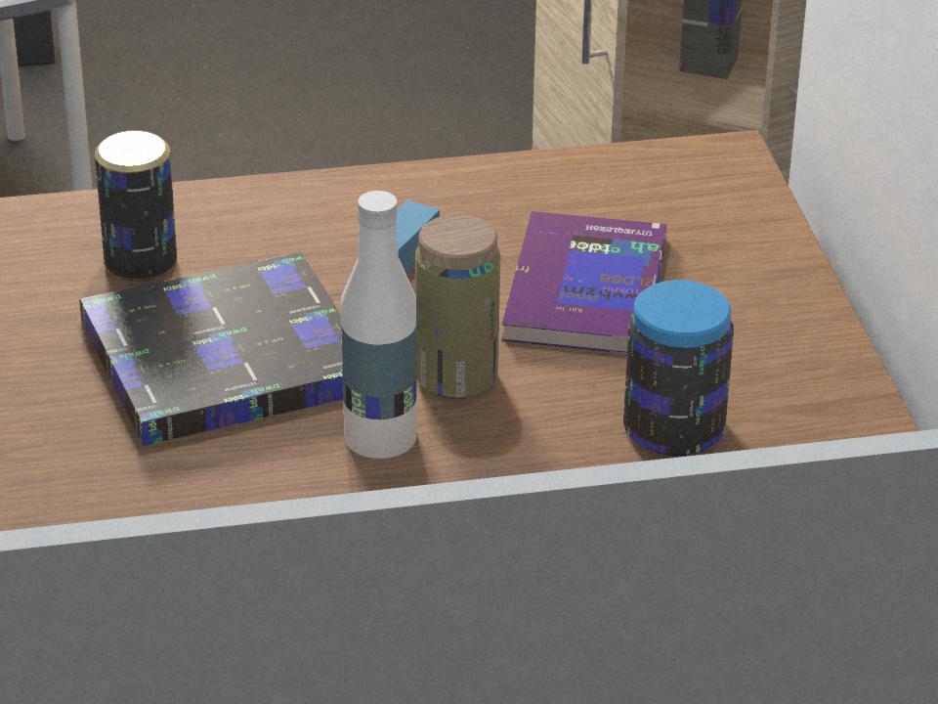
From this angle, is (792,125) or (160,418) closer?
(160,418)

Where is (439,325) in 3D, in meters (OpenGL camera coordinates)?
(-0.025, 0.022, -2.150)

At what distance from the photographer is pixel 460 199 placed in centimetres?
245.1

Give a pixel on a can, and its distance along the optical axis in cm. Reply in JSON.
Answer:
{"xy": [136, 205], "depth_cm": 228.3}

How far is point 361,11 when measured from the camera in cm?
455.7

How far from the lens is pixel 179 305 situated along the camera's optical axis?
89.01 inches

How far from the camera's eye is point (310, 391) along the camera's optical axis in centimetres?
217.6

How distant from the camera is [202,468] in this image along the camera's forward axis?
2117mm

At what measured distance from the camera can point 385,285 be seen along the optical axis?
2042 millimetres

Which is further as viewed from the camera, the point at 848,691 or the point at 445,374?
the point at 445,374

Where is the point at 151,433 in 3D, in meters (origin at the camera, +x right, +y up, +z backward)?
(-0.261, -0.067, -2.136)

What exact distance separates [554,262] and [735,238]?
0.605 feet

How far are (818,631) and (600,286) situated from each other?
541mm

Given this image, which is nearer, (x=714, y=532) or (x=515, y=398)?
(x=714, y=532)

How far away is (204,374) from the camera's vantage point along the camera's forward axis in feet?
7.149

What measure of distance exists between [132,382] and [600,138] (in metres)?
1.507

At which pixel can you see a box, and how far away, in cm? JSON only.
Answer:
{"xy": [219, 346], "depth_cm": 221.2}

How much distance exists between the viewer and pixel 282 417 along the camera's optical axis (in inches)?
85.61

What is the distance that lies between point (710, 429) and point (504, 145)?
211.3 cm
